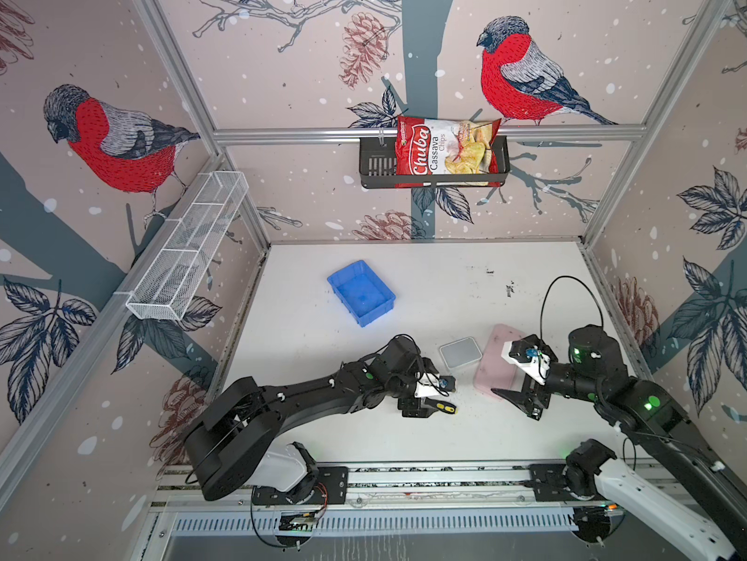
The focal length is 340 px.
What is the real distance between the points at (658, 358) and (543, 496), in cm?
50.9
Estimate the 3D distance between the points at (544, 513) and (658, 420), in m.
0.39
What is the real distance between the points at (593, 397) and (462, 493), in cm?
38.3
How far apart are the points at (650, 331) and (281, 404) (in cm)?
99.2
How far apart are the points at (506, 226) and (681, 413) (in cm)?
83.7
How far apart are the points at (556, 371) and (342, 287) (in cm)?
69.2
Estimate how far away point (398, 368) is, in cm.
67.4
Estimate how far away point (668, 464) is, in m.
0.47
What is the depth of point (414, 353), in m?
0.67
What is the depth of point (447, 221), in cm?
122.8
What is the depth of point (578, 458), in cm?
67.3
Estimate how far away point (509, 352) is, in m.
0.59
